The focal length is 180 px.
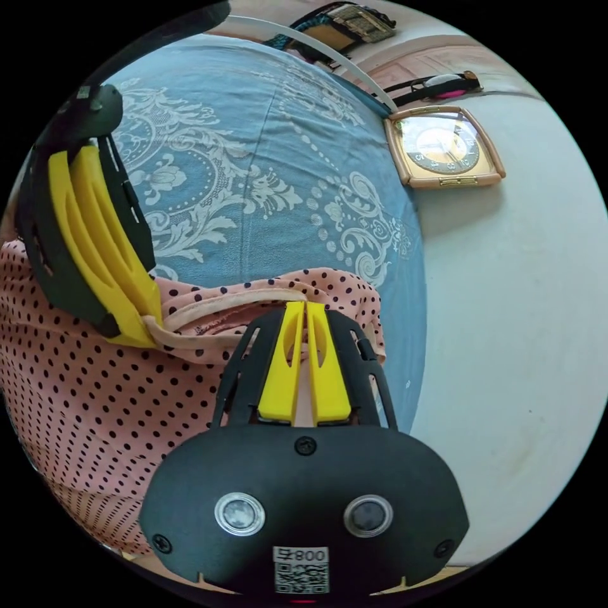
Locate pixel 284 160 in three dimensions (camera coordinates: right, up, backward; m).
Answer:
(-0.035, 0.231, -0.218)

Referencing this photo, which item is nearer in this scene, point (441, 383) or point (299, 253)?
point (299, 253)

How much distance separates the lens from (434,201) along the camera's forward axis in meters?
0.492

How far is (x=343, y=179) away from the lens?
29.9 cm

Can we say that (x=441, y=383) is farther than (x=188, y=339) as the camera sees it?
Yes

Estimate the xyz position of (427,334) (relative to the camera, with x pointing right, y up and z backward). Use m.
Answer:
(0.439, -0.091, -0.557)

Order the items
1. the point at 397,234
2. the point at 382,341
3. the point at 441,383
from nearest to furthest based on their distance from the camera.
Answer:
the point at 382,341, the point at 397,234, the point at 441,383

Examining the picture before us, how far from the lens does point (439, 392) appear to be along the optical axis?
0.496 metres

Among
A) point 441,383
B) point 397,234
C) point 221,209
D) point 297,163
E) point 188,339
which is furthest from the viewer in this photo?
point 441,383

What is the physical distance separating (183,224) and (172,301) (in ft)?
0.280

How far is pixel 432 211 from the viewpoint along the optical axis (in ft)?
1.664

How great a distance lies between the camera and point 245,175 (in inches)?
7.29

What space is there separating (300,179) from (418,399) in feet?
2.516

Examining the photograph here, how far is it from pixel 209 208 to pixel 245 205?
0.146ft

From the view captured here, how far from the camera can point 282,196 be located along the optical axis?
0.721ft

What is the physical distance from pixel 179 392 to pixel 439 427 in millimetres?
813

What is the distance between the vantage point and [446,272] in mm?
502

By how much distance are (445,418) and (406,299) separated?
0.503 metres

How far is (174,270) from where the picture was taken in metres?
0.148

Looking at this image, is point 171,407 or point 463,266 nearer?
point 171,407

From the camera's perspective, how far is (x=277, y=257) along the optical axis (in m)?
0.219

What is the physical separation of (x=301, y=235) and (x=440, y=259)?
1.856 feet

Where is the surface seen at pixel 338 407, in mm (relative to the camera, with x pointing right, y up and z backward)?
(12, -38, -62)
